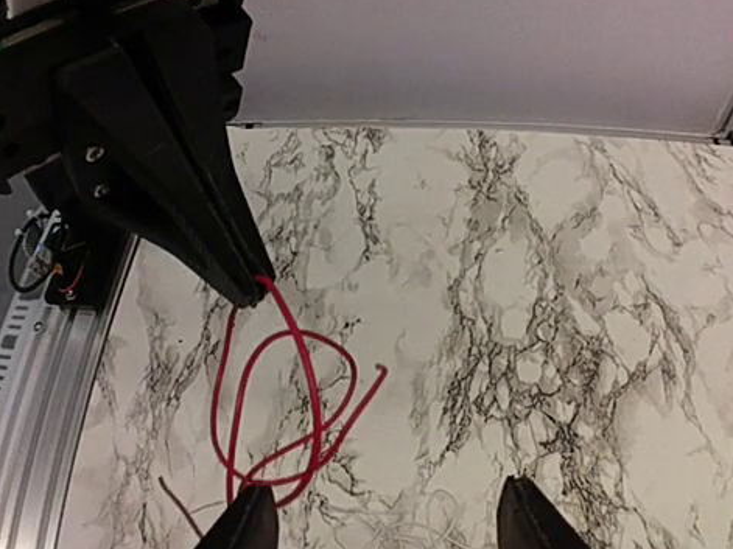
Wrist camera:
Give me the range from the camera to the surface at (161, 325). Reply in plain English.
Maybe 451 mm.

How much greater is the camera distance to the surface at (310, 154) than to the surface at (50, 276)? Reply in plain English.
Approximately 101 mm.

Give me the range from the camera to the surface at (227, 151). Reply in plain English.
The surface at (227, 151) sits about 141 mm away.

Which is nearer to the camera, would you say: the surface at (298, 467) or the surface at (140, 338)? Reply in plain English.
The surface at (298, 467), by the look of it.

i need the depth for the surface at (715, 411)
Reply in plain English.
Its depth is about 379 mm.

Between the surface at (310, 154) and the surface at (140, 338), how far is it? Reply in plain English.
Roughly 263 mm.

